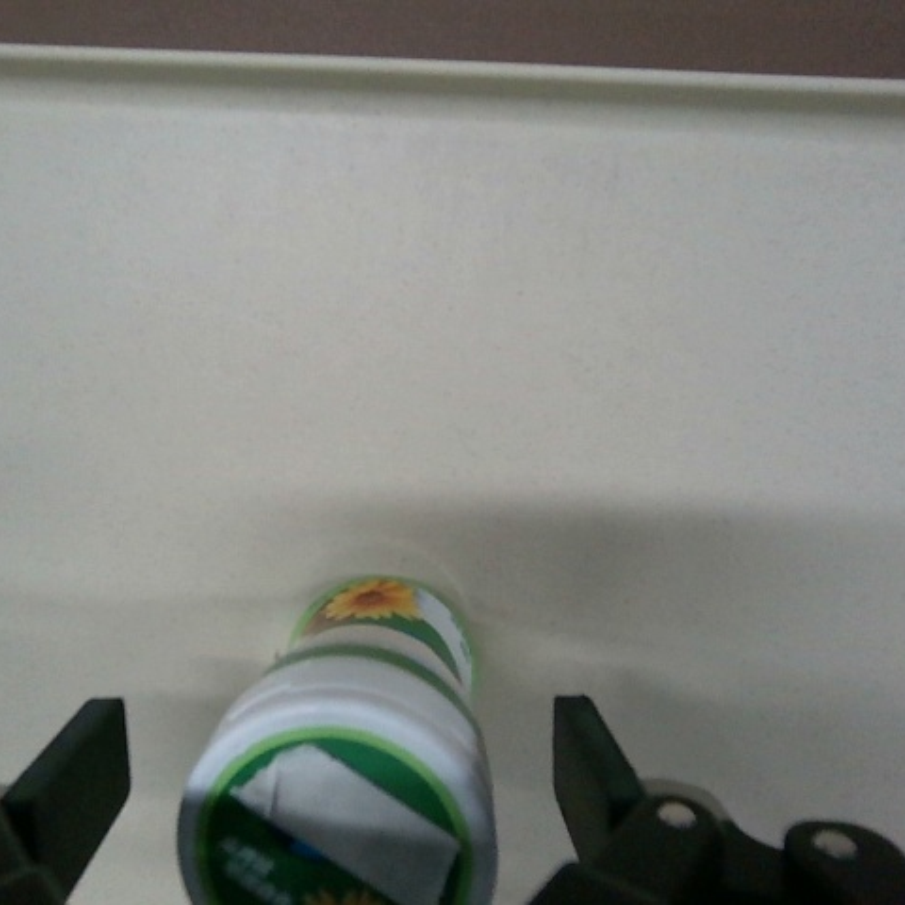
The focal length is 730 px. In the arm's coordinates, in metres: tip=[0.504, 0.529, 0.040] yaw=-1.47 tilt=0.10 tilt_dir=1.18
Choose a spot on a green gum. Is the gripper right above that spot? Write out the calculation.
Green gum: at (366, 755)
Where the gripper would land: (344, 703)
Error right in the picture ~ 0.009 m
Error up in the picture ~ 0.007 m (measured in the arm's xy plane; from this camera angle, the point appears below the landing spot)
Picture right, in the arm's axes = (cos(yaw), sin(yaw)) = (cos(-1.47), sin(-1.47)) = (0.101, -0.995)
Picture up, in the arm's axes = (-sin(yaw), cos(yaw)) = (0.995, 0.101)
Move = error right * picture right + error up * picture up = 0.009 * (0.101, -0.995) + 0.007 * (0.995, 0.101) = (0.008, -0.008) m
Goal = tip + move = (0.504, 0.529) + (0.008, -0.008) = (0.512, 0.521) m
Distance to move = sqrt(0.008**2 + (-0.008)**2) = 0.011 m
Lined up (within 0.02 m)? 0.011 < 0.02, so yes
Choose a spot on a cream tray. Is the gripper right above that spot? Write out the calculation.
Cream tray: at (61, 283)
Where the gripper would land: (344, 703)
Error right in the picture ~ -0.085 m
Error up in the picture ~ 0.098 m
Picture right, in the arm's axes = (cos(yaw), sin(yaw)) = (cos(-1.47), sin(-1.47)) = (0.101, -0.995)
Picture up, in the arm's axes = (-sin(yaw), cos(yaw)) = (0.995, 0.101)
Move = error right * picture right + error up * picture up = -0.085 * (0.101, -0.995) + 0.098 * (0.995, 0.101) = (0.089, 0.094) m
Goal = tip + move = (0.504, 0.529) + (0.089, 0.094) = (0.593, 0.623) m
Distance to move = sqrt(0.089**2 + 0.094**2) = 0.129 m
Lined up (within 0.02 m)? 0.129 >= 0.02, so no
